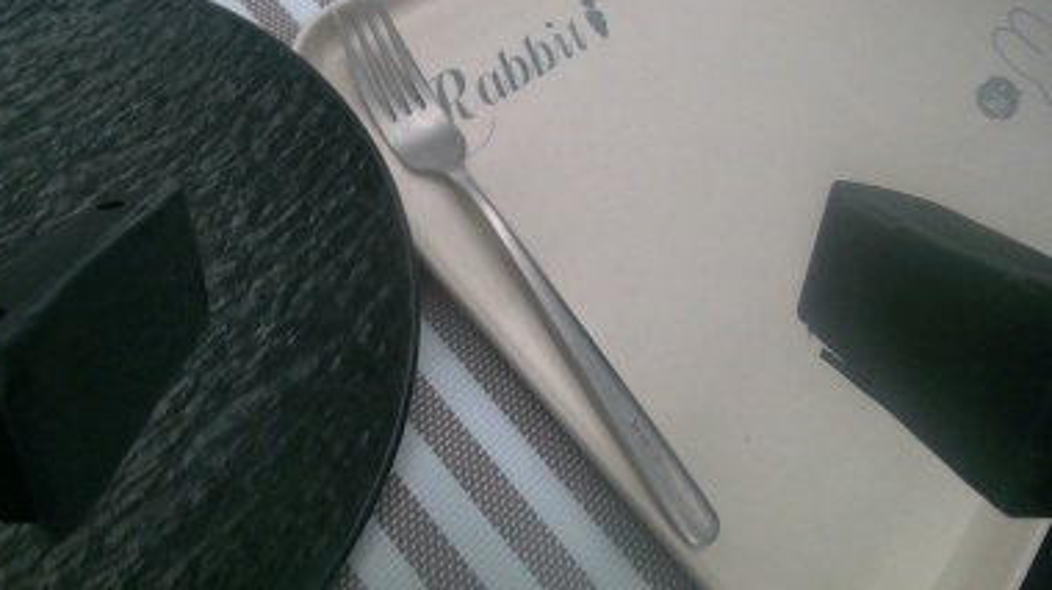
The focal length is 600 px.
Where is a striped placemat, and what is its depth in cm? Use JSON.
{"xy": [502, 513], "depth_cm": 16.1}
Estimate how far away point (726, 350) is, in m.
0.193
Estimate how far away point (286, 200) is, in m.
0.166
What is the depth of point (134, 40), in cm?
17.6
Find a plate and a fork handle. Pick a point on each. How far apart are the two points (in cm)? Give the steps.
Plate: pixel (78, 84), depth ~ 17.1 cm
Fork handle: pixel (682, 502), depth ~ 16.6 cm
Difference in the image plane ~ 20.8 cm
Depth difference = 17.1 - 16.6 = 0.5 cm
Total distance = sqrt(difference in the image plane**2 + depth difference**2) = sqrt(20.8**2 + 0.5**2) = 20.8 cm
